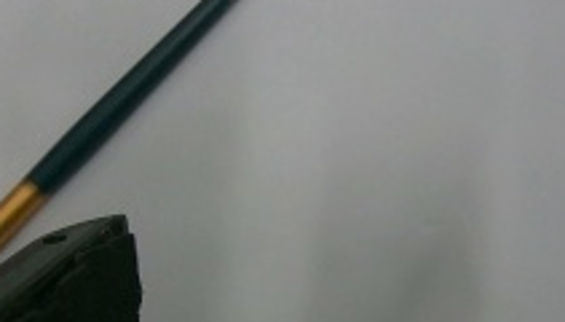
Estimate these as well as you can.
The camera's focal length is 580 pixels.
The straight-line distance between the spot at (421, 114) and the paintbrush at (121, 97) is 8.5 centimetres.
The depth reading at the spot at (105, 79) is 17.7 centimetres.
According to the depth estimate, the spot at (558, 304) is 15.7 centimetres from the camera.
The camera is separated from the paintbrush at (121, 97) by 17.3 centimetres.
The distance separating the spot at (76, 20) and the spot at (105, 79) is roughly 1.9 centimetres.
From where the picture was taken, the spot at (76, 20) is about 18.1 centimetres away.
